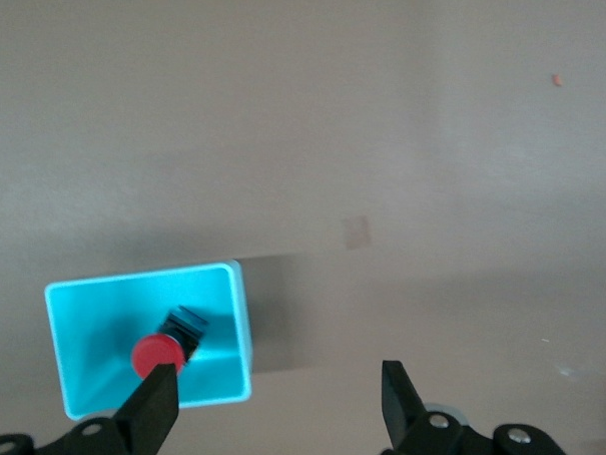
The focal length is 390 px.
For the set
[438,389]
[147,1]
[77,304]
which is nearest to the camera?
[77,304]

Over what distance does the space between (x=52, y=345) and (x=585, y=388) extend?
0.515 metres

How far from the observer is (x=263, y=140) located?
0.352m

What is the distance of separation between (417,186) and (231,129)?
177 mm

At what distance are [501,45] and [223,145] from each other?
266 mm

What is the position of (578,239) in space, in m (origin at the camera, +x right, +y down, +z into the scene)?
(0.260, 0.011, 0.360)

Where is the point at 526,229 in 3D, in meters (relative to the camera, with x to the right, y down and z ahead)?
(0.209, 0.001, 0.360)

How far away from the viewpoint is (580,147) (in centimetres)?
35.4

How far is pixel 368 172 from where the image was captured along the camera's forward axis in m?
0.355

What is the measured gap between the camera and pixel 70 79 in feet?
1.139

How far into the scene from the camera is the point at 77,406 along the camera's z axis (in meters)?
0.304

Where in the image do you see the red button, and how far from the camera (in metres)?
(155,356), 0.287 metres

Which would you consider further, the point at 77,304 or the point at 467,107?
the point at 467,107

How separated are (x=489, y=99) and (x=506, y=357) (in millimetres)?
243

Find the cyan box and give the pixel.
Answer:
[237,324]

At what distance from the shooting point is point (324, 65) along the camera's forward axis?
34.7 cm

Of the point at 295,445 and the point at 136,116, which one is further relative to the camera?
the point at 295,445

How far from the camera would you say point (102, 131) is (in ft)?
1.151

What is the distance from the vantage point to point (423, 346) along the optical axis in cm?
36.8
